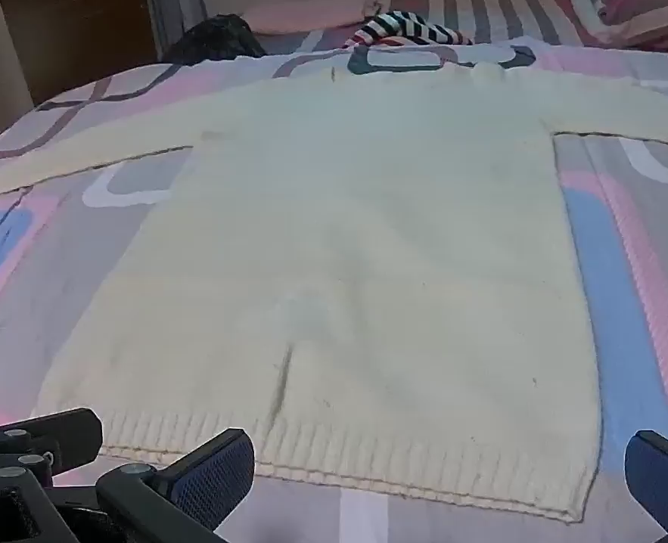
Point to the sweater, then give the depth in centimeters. [351, 268], 40.7 cm
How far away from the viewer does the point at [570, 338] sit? 32.3 cm
